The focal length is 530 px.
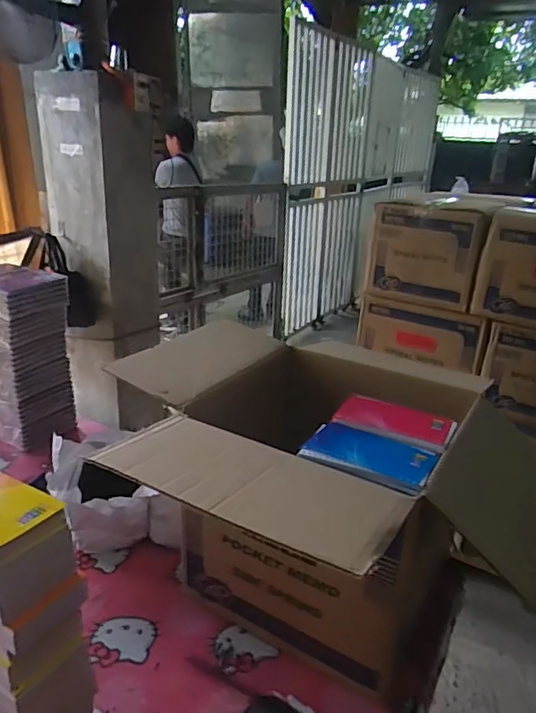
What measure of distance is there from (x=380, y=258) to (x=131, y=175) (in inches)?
39.04

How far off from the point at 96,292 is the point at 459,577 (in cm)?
173.5

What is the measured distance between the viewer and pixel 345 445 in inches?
23.17

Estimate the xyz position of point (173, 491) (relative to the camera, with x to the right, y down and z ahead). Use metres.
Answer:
(-0.085, 0.121, 0.474)

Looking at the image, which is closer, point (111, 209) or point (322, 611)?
point (322, 611)

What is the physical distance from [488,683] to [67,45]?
2478 millimetres

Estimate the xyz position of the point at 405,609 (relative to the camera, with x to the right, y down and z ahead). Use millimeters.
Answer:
(153, 282, 589)

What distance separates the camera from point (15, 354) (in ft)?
3.30

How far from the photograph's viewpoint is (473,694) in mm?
1543

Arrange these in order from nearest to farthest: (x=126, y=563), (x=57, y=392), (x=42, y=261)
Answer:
(x=126, y=563), (x=57, y=392), (x=42, y=261)

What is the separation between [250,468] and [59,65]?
74.94 inches

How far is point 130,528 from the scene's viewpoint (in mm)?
804

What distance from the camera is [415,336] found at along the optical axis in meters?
1.83

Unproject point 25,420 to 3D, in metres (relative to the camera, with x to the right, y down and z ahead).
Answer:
(-0.484, 0.127, 1.055)

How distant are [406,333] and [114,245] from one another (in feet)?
3.82

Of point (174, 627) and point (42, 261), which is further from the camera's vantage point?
point (42, 261)

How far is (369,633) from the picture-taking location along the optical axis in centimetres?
58.7

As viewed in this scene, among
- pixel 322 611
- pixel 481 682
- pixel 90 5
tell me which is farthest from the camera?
pixel 90 5

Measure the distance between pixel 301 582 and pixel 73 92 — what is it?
1.88 metres

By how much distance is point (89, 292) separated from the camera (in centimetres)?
211.9

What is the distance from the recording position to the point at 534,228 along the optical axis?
1.53m

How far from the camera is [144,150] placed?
79.03 inches

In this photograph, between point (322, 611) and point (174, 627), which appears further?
point (174, 627)
